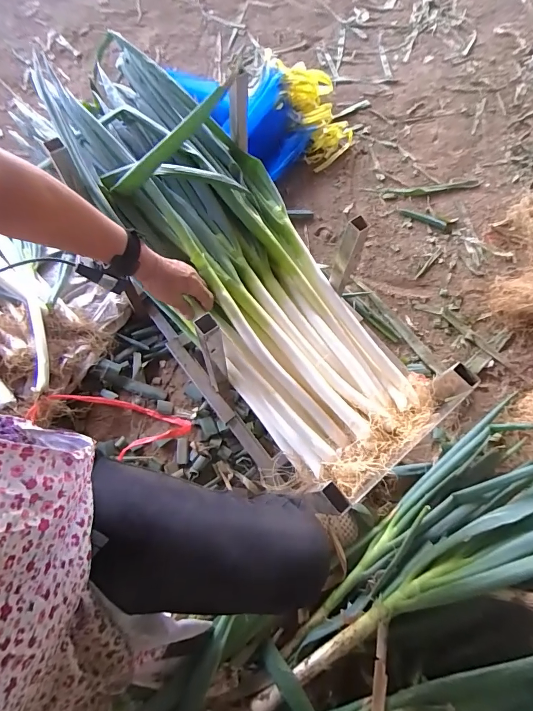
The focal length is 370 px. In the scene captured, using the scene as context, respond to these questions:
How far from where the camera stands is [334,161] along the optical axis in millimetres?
1255

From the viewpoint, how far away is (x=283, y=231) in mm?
696

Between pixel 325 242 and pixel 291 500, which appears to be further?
pixel 325 242

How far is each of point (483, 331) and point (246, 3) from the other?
1.647 metres

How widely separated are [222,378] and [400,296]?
0.556 m

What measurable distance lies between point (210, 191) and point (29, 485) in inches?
21.75

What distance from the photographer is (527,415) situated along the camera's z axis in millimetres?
767

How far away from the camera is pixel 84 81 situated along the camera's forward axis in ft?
4.222

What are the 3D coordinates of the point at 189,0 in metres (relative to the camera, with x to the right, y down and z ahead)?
(-0.319, -1.462, 1.505)

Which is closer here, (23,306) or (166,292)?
(166,292)

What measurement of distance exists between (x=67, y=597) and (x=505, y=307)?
1.133 m

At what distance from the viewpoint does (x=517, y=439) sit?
0.890 metres

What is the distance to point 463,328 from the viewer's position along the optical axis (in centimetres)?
100.8

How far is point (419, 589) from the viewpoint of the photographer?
27.27 inches

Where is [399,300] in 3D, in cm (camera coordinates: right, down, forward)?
(37.6, -15.6, 103.2)

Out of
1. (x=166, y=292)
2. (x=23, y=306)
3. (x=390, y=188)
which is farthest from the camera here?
(x=390, y=188)

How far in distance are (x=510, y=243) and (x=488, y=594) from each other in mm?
986

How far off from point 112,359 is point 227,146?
54.8 cm

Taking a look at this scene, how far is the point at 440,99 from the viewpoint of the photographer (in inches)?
55.22

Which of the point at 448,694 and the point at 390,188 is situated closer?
the point at 448,694

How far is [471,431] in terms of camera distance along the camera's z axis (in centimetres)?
88.5

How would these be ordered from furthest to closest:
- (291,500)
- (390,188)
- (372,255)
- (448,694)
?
1. (390,188)
2. (372,255)
3. (448,694)
4. (291,500)

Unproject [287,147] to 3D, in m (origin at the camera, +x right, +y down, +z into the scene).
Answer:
(0.072, -0.703, 1.237)
